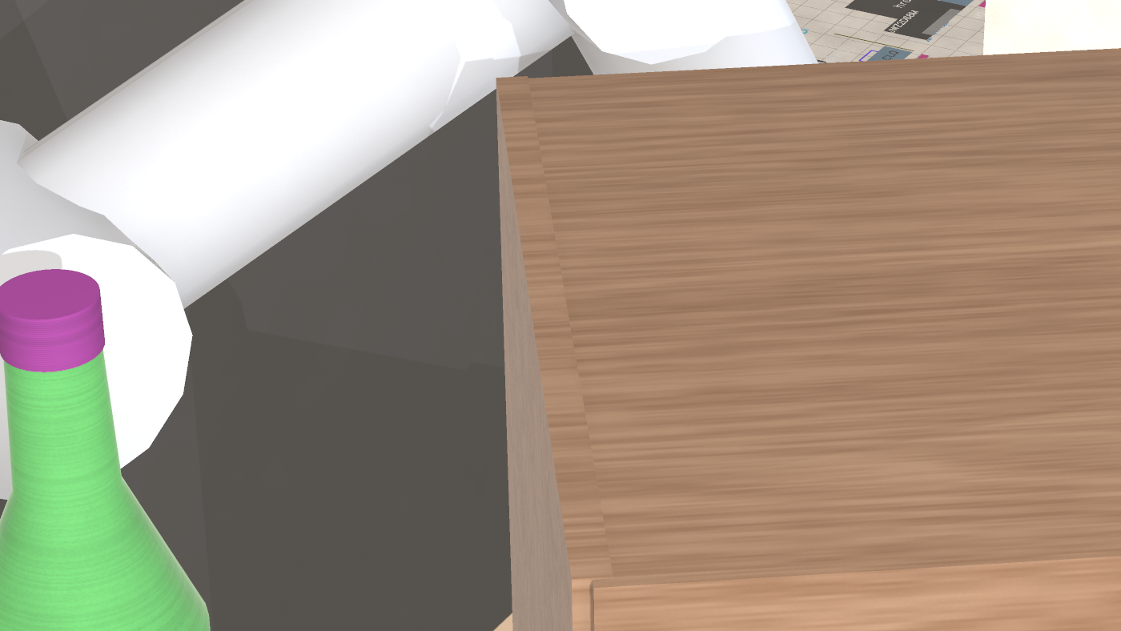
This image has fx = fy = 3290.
[request] So how far away from us is the point at <42, 322> in this picture? Round it.
[reply] That's 92 centimetres.
[request] Work out how far the point at <700, 433> is from the camera's viewpoint. Round it.
[reply] Somewhere near 83 centimetres.
[request] Measure how far the point at <42, 322> and the point at <514, 627> are from each other. Round it.
[reply] About 24 centimetres.
